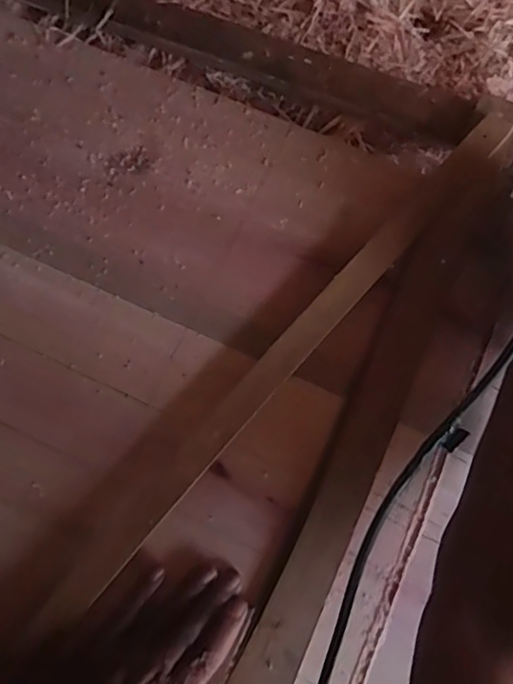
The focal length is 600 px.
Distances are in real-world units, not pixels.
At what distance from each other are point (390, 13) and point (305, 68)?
10.9 centimetres

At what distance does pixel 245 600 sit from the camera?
473mm

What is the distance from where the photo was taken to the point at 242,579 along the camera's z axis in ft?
1.578

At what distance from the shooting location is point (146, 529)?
483 mm

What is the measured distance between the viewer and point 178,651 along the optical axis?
45.2 cm

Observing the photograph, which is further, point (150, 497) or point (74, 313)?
point (74, 313)

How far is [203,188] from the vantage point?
0.562m

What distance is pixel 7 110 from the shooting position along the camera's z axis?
1.956ft

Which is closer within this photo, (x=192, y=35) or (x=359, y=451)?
(x=359, y=451)

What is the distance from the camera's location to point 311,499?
0.489 metres

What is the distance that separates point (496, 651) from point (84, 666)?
0.932 feet

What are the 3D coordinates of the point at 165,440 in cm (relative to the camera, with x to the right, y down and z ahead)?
(-7.4, 8.1, 50.5)

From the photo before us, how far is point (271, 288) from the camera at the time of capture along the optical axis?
1.763ft

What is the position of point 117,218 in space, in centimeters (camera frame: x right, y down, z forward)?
(-12.8, -11.5, 56.1)

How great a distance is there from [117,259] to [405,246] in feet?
0.848

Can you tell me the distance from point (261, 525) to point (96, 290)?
0.817 ft

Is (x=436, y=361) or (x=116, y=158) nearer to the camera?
(x=436, y=361)

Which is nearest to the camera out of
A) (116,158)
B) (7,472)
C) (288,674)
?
(288,674)

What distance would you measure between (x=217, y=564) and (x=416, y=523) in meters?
0.161

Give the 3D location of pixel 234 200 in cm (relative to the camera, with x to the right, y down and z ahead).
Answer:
(-2.0, -13.3, 55.8)

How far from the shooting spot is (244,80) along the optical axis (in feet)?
2.020

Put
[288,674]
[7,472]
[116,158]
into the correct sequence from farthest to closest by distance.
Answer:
[116,158]
[7,472]
[288,674]

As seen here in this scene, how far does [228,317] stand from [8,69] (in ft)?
1.147
